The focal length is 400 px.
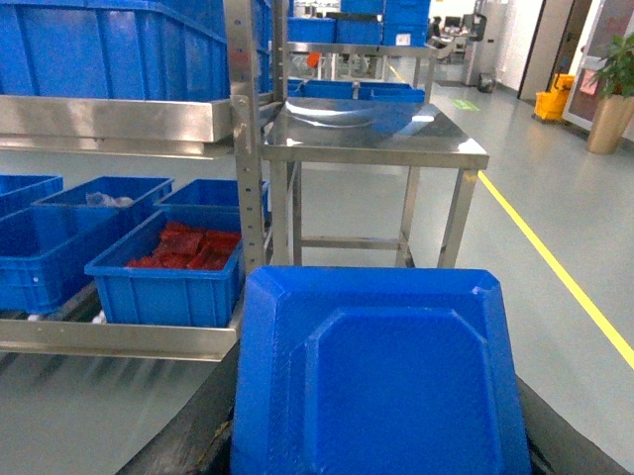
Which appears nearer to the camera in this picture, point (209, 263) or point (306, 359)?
point (306, 359)

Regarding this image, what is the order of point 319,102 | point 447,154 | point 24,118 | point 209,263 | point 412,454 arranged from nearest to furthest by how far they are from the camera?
point 412,454 → point 24,118 → point 447,154 → point 209,263 → point 319,102

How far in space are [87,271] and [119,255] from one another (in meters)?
0.14

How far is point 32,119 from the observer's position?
72.0 centimetres

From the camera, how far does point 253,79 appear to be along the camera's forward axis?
814 millimetres

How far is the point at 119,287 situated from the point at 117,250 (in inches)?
5.73

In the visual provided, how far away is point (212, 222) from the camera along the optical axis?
1.37m

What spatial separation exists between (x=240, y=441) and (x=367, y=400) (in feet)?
0.07

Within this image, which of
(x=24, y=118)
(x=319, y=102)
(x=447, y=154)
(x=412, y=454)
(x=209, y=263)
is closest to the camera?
(x=412, y=454)

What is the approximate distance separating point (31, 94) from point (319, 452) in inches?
35.31

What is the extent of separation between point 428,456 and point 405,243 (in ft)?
5.58

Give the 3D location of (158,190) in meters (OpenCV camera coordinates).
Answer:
(-0.687, -0.237, 1.638)

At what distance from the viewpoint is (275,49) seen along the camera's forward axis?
1.35 meters

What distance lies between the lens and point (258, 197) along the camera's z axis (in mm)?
948

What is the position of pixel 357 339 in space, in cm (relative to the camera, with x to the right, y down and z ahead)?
(0.5, 1.5, 6.5)

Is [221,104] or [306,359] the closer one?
[306,359]

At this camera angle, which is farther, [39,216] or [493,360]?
[39,216]

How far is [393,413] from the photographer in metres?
0.06

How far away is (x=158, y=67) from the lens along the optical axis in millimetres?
702

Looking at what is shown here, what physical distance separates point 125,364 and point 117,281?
53.3cm

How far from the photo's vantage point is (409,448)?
6.3 centimetres

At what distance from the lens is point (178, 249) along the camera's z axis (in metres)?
1.25

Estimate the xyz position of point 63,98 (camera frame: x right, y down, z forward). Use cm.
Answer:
(-46.6, -26.7, 70.9)
